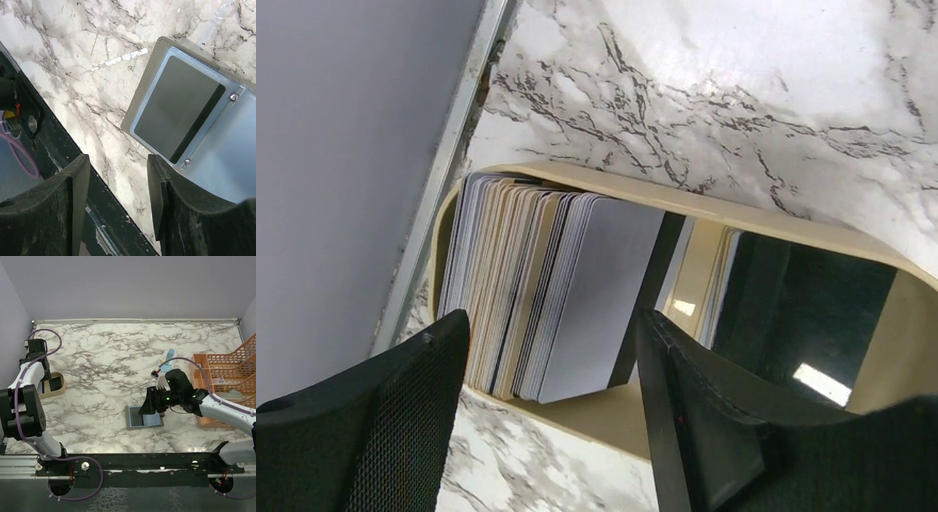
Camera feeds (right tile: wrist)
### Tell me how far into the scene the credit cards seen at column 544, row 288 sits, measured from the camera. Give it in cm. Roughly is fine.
17cm

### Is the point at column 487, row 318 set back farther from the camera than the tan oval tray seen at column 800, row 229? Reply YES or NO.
YES

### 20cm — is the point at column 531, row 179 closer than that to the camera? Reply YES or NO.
YES

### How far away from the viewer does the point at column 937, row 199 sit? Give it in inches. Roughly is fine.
7in

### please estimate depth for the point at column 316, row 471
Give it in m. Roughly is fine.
0.06m

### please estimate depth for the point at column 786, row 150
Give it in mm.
177mm

